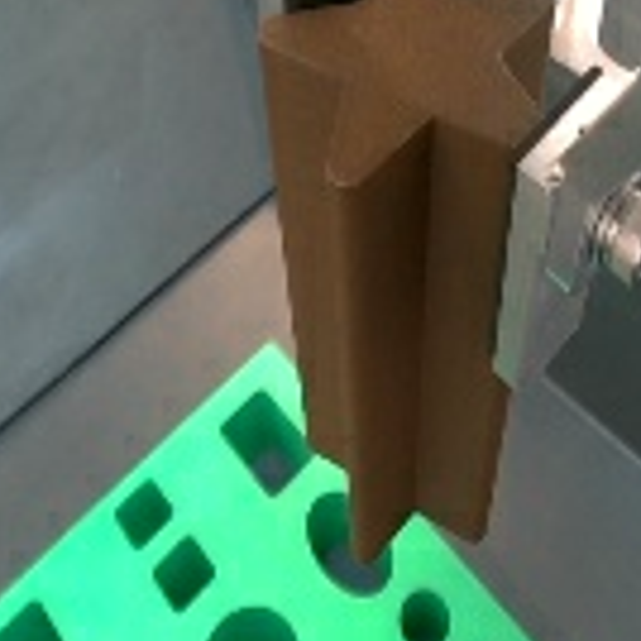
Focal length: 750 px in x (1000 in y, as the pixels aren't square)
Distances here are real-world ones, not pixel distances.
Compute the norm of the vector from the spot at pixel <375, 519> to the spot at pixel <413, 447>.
Estimated: 1.6 centimetres.
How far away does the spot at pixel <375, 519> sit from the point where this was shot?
About 17.3 centimetres.
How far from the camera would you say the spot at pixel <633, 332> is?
That's 43.6 centimetres.
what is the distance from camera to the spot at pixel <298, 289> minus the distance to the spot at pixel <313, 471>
Just about -26.4 centimetres.
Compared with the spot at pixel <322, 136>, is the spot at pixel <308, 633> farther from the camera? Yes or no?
Yes.
